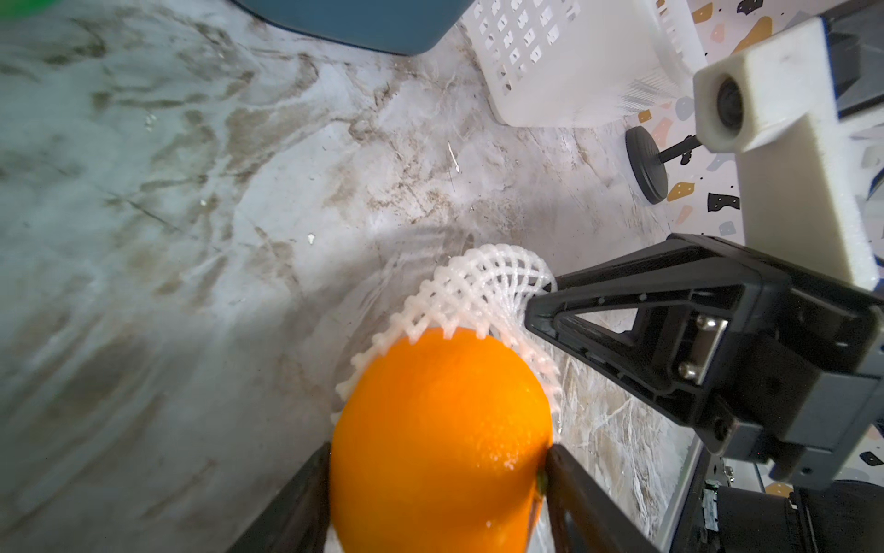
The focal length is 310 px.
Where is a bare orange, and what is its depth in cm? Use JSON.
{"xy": [443, 438], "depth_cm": 7.6}
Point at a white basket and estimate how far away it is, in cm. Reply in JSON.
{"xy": [581, 62], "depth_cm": 17.0}
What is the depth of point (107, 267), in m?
0.086
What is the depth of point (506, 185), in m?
0.222
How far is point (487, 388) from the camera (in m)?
0.083
